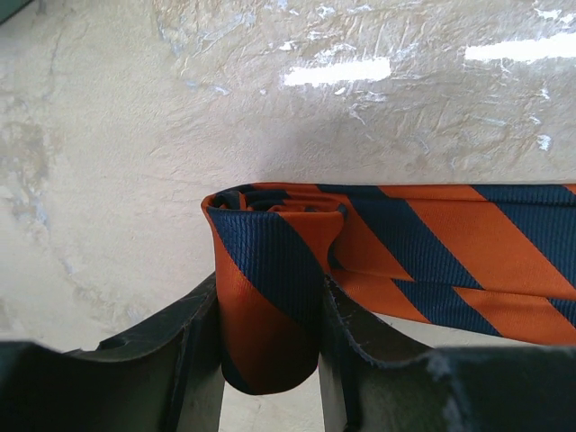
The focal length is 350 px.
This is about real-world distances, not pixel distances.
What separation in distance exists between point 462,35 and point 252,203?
0.105 meters

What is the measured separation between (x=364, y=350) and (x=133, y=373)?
0.041m

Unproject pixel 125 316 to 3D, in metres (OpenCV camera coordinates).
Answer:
(-0.122, 0.071, 0.253)

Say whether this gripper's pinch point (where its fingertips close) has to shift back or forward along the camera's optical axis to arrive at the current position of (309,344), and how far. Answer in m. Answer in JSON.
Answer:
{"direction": "back", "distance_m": 0.038}

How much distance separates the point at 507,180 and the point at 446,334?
7.2 cm

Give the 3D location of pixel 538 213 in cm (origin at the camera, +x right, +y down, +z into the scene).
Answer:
(8.6, -0.2, 12.2)

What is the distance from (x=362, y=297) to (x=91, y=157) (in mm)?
183

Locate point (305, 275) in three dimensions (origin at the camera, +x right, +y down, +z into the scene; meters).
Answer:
(0.003, 0.017, 0.104)

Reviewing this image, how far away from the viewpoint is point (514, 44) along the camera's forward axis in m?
0.116

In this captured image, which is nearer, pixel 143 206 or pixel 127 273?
pixel 143 206

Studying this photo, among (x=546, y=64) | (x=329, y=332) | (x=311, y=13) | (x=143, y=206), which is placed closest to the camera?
(x=329, y=332)

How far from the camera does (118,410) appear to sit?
0.053 metres

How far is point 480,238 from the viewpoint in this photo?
13.1cm

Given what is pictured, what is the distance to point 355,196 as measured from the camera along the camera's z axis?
149mm

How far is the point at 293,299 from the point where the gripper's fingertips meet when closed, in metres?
0.046

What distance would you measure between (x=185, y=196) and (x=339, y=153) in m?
0.092

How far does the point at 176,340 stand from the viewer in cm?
7.7

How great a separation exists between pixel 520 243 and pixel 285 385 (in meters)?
0.096

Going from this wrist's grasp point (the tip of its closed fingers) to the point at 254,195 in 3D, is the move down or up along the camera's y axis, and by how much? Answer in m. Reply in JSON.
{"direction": "up", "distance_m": 0.035}

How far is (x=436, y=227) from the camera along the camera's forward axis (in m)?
0.136

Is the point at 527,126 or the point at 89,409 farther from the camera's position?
the point at 527,126

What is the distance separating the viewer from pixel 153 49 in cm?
17.5

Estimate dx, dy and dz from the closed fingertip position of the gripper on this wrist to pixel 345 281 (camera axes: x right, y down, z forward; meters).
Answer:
(0.032, 0.005, 0.015)

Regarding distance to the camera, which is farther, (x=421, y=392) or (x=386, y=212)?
(x=386, y=212)

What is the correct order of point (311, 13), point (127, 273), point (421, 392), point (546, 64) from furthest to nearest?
point (127, 273), point (311, 13), point (546, 64), point (421, 392)

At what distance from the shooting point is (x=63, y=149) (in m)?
0.226

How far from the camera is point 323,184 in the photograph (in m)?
0.158
